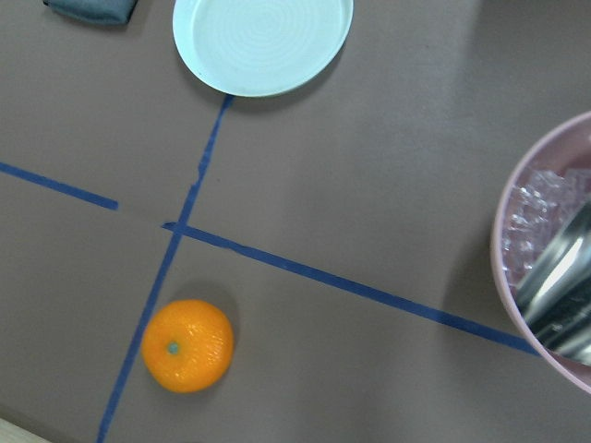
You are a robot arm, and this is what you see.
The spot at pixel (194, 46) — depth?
0.442m.
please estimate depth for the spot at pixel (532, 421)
0.342m.
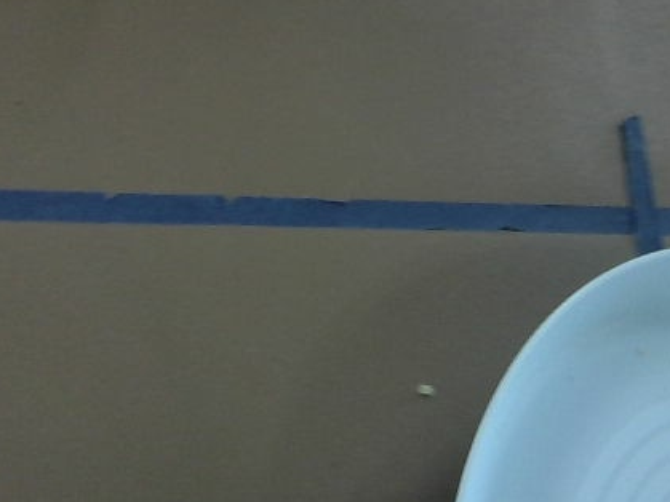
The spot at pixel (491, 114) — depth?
0.247m.
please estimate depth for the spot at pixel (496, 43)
0.259m.
